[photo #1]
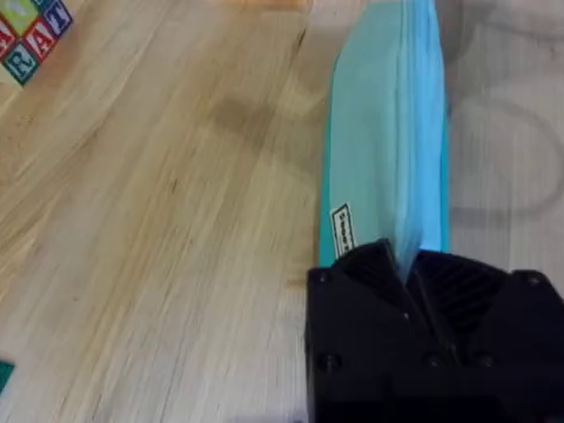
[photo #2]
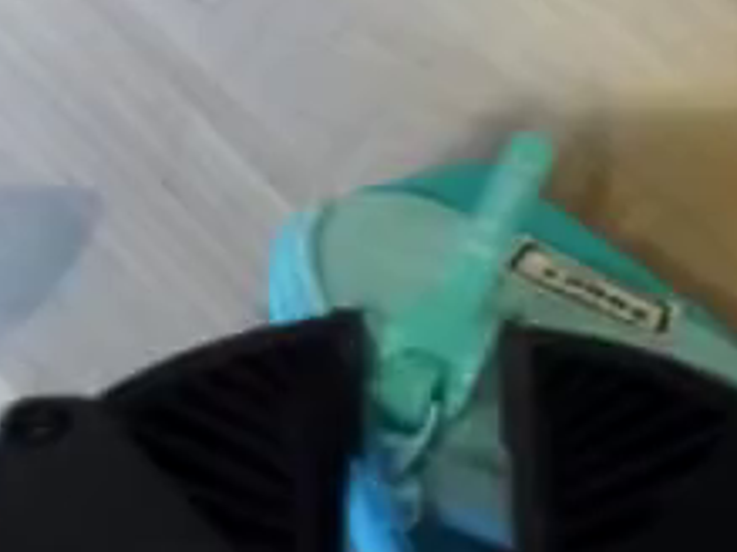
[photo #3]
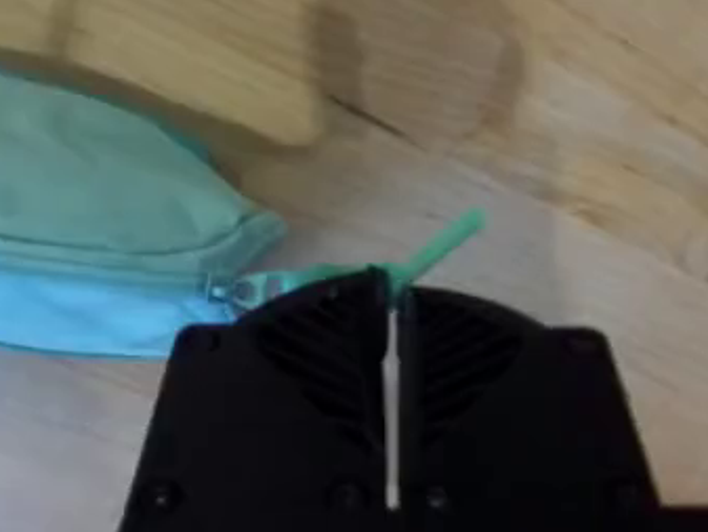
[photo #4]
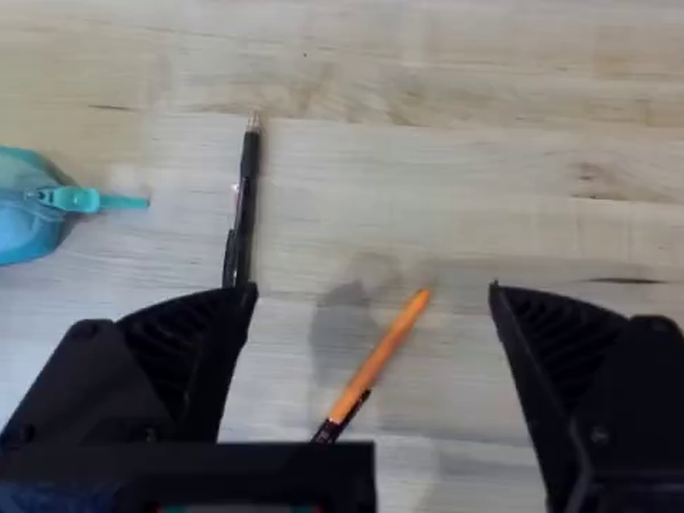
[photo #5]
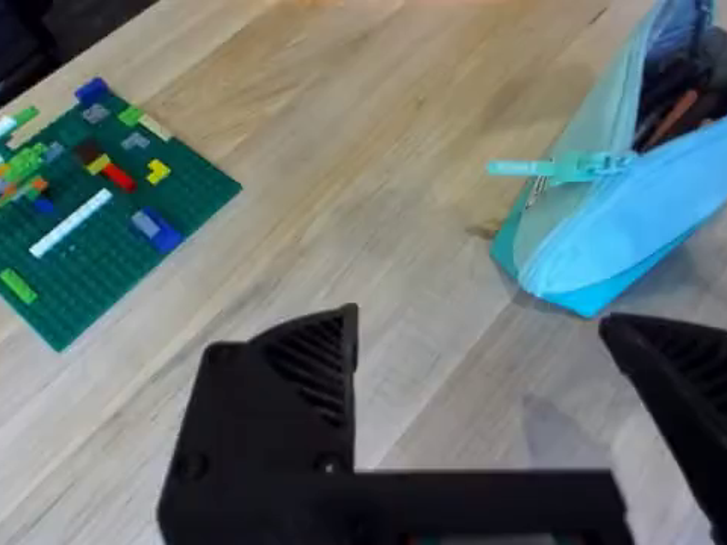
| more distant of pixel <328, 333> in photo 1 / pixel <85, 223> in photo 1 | pixel <85, 223> in photo 1 |
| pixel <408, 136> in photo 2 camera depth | 285 mm |
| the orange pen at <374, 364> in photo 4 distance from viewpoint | 369 mm |
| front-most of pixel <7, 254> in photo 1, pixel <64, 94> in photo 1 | pixel <7, 254> in photo 1 |
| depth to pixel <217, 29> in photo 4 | 406 mm |
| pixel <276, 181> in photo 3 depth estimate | 267 mm |
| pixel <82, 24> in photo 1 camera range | 419 mm |
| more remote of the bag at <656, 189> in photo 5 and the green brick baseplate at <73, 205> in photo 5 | the green brick baseplate |
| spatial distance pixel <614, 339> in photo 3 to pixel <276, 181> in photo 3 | 148 mm |
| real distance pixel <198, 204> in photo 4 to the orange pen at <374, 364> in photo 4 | 176 mm |
